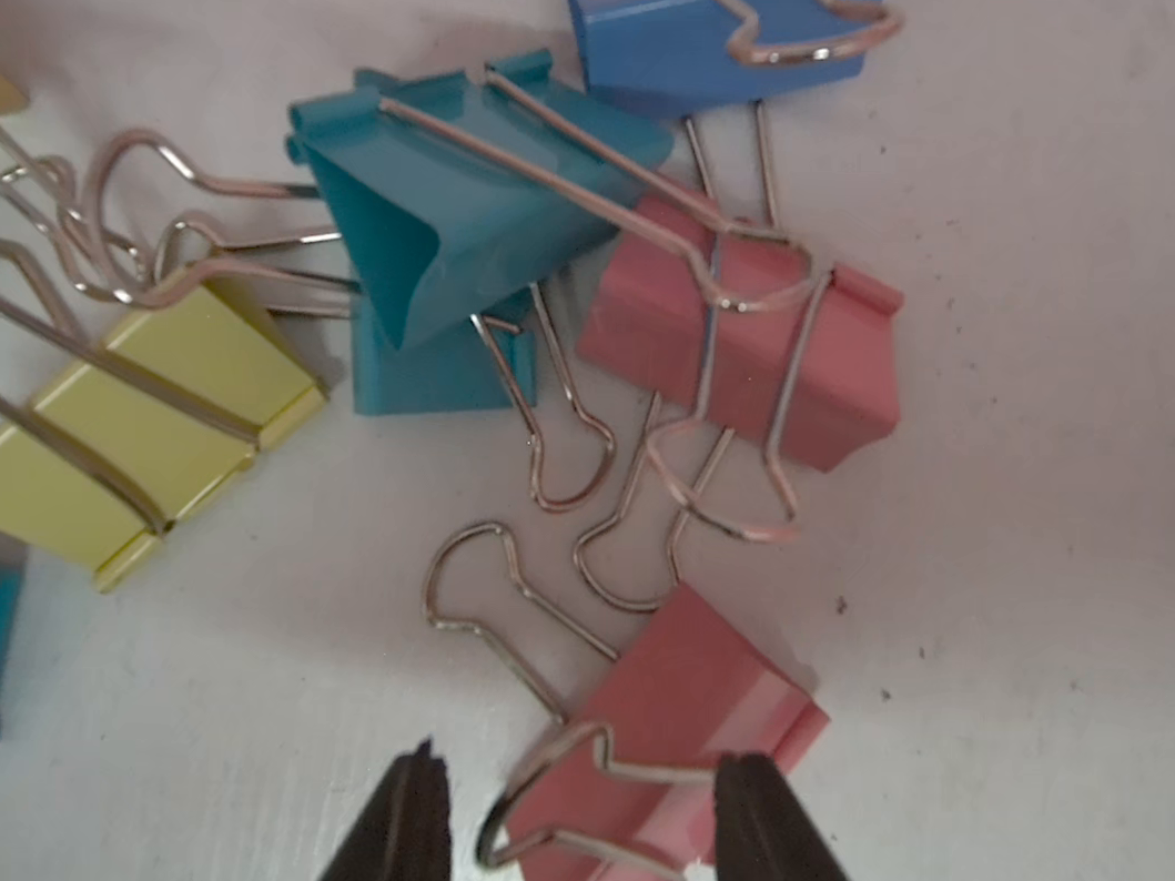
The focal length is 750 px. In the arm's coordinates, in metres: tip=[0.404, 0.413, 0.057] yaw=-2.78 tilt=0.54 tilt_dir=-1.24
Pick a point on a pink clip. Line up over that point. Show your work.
Pink clip: at (675, 689)
Where the gripper would land: (601, 702)
Gap right in the image ~ 0.013 m
Gap up in the image ~ 0.003 m
Image right, in the arm's axes = (cos(yaw), sin(yaw)) = (cos(-2.78), sin(-2.78)) = (-0.935, -0.354)
Image up, in the arm's axes = (-sin(yaw), cos(yaw)) = (0.354, -0.935)
Move = gap right * image right + gap up * image up = 0.013 * (-0.935, -0.354) + 0.003 * (0.354, -0.935) = (-0.011, -0.007) m
Goal = tip + move = (0.404, 0.413) + (-0.011, -0.007) = (0.393, 0.406) m
Length of the move = sqrt((-0.011)**2 + (-0.007)**2) = 0.013 m
Already lined up (within 0.02 m)? 0.013 < 0.02, so yes
